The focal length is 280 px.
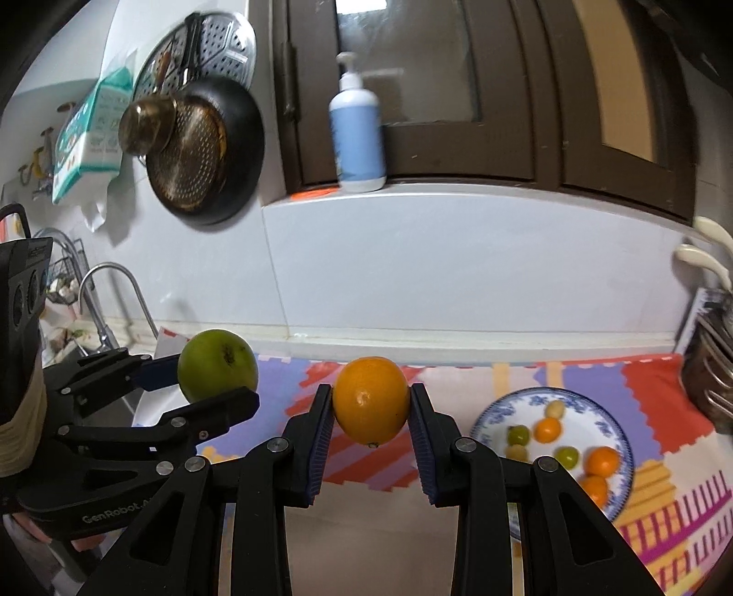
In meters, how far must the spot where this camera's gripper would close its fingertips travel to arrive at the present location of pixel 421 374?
0.26

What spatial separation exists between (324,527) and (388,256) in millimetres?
307

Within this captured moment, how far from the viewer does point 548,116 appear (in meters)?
0.25

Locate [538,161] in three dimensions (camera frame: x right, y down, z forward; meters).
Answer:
(0.228, -0.208, 0.290)

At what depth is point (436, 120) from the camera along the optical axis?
302 millimetres

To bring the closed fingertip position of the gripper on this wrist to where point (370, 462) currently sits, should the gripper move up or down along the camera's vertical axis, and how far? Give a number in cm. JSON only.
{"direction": "down", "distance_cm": 12.2}

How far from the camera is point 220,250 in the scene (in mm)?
376

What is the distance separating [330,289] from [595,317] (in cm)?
39.0

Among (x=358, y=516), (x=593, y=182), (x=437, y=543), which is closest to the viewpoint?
(x=437, y=543)

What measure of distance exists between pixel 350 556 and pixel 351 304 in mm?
304

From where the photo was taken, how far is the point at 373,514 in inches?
8.65

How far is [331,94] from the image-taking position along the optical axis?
298mm

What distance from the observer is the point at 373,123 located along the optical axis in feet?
0.89

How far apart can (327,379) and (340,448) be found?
0.12 metres

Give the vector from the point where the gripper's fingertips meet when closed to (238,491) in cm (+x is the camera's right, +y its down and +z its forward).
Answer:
(-3.4, 0.7, -7.5)

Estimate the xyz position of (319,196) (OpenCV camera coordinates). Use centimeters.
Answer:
(-6.4, -14.9, 32.8)

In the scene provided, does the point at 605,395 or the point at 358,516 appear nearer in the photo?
the point at 358,516

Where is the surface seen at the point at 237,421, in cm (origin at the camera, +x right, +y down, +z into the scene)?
(-6.1, 4.9, 11.4)

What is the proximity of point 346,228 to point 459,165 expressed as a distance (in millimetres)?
173

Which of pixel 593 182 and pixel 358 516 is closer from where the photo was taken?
pixel 358 516

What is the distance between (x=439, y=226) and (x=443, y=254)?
35mm

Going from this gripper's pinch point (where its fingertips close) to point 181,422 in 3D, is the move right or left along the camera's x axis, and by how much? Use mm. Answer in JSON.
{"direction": "left", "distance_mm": 75}

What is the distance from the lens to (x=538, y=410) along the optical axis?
0.960 feet

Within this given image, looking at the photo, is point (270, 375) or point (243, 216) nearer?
point (243, 216)

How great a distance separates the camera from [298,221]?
13.15 inches

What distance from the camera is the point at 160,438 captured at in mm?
74

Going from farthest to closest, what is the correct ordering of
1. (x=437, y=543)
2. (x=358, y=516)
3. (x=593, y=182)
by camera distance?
(x=593, y=182)
(x=358, y=516)
(x=437, y=543)
